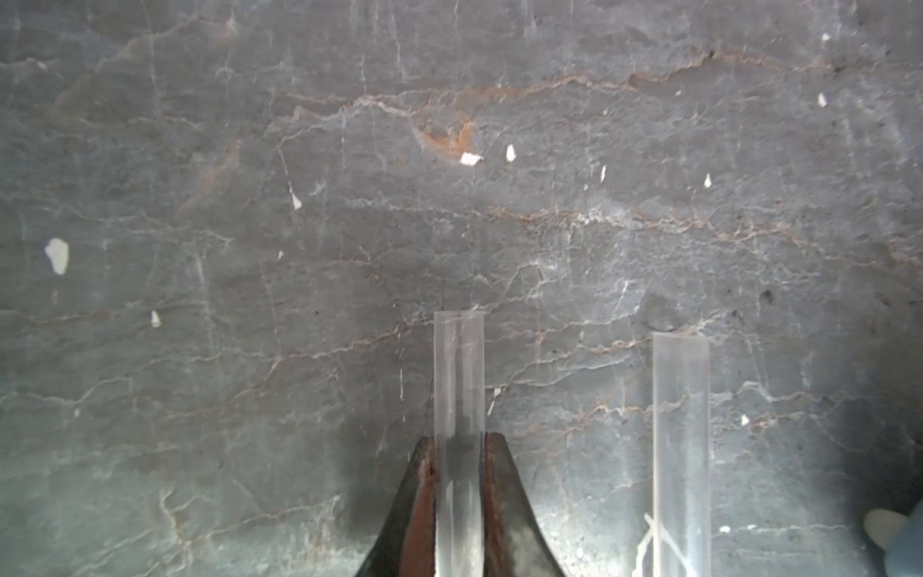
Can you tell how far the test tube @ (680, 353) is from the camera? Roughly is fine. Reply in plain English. Maybe 4 in.
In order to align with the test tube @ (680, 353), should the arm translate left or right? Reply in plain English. I'm going with right.
